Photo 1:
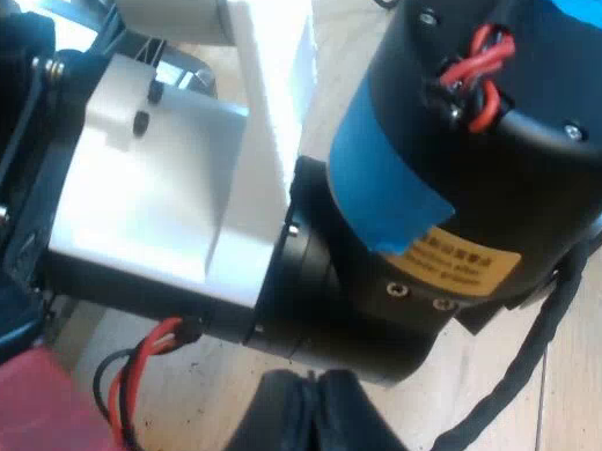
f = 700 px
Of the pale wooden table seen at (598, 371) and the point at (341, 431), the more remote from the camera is the pale wooden table seen at (598, 371).
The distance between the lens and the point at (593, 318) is 44 centimetres.
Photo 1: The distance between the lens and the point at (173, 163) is 18 centimetres.
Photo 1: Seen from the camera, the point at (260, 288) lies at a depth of 19 centimetres.
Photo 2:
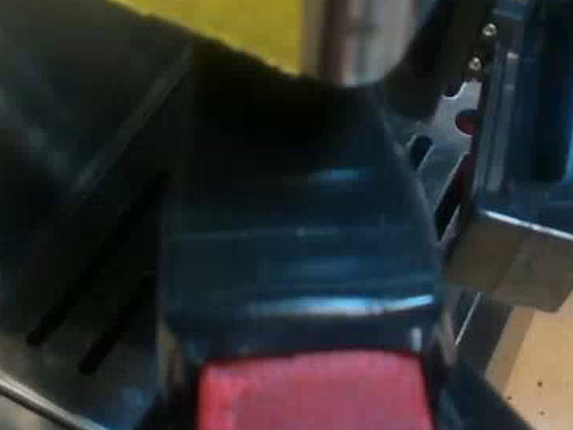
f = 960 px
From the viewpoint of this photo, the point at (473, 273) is 16 centimetres away.
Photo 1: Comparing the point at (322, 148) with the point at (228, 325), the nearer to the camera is the point at (228, 325).
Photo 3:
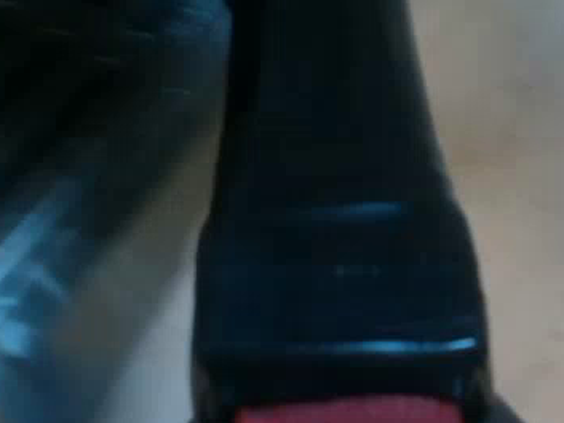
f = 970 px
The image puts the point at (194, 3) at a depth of 27 centimetres.
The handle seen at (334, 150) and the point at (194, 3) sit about 18 centimetres from each other.
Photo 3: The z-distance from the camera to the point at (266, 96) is 10 centimetres.
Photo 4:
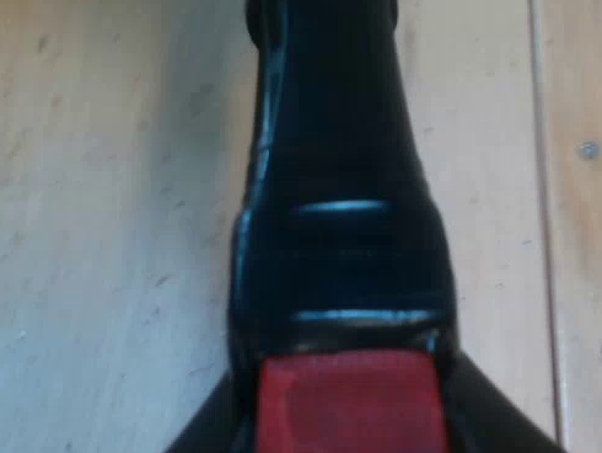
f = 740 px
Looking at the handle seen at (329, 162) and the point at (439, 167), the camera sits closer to the handle seen at (329, 162).
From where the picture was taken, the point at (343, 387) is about 8 centimetres away.
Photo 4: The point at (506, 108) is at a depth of 26 centimetres.
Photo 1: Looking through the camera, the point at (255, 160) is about 17 centimetres away.
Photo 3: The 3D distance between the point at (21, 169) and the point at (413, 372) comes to 17 centimetres.
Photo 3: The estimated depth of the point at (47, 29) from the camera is 25 centimetres.
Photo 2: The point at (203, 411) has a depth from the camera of 8 centimetres.
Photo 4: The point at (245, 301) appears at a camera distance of 8 centimetres.
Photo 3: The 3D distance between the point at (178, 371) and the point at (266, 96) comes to 18 centimetres.
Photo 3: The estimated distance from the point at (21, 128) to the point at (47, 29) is 3 centimetres.
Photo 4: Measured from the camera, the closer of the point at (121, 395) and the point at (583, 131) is the point at (121, 395).
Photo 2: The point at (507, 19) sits 17 centimetres from the camera.
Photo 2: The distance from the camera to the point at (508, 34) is 17 centimetres.
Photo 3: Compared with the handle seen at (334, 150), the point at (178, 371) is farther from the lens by 18 centimetres.
